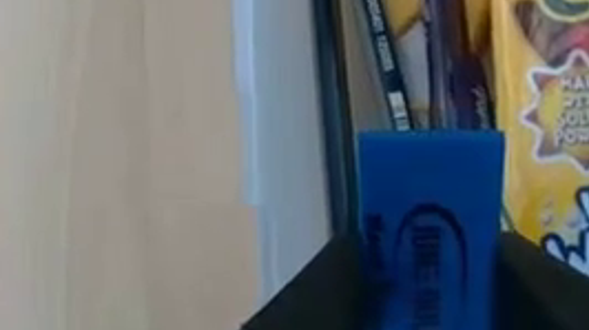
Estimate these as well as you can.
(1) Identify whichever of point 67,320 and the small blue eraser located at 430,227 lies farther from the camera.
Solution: Point 67,320 is more distant.
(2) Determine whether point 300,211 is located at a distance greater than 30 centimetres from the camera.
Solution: no
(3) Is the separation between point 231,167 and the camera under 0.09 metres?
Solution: no
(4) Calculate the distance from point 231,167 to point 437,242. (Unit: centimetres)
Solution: Just about 8.9 centimetres.
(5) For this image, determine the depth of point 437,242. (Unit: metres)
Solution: About 0.100 metres.
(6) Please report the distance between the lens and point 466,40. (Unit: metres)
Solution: The depth is 0.144 metres.
